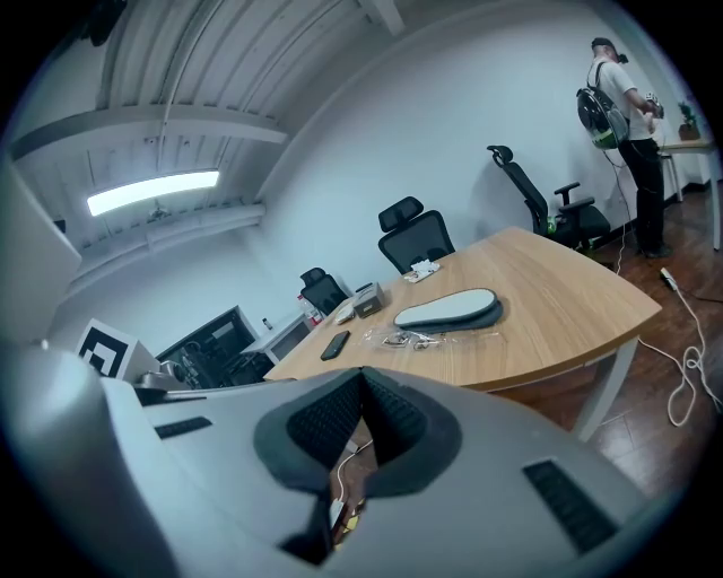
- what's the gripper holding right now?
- nothing that i can see
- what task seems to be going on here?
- it's not clear, but the gripper is facing a table with a few loose items on it, so it may be about to pick something up or tidy.
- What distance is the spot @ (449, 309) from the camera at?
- about 0.38 m
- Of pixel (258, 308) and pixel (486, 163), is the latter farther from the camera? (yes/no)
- no
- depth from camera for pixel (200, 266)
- about 2.15 m
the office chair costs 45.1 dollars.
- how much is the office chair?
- the office chair costs 45.1 dollars.
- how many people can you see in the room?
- there's one person, standing over on the right.
